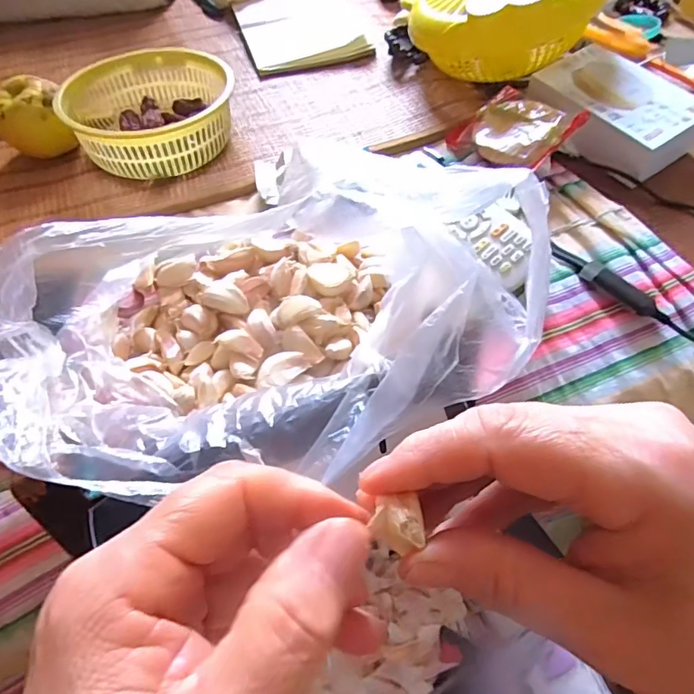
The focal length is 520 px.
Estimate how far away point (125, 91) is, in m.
0.47
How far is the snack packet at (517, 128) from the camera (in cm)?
46.5
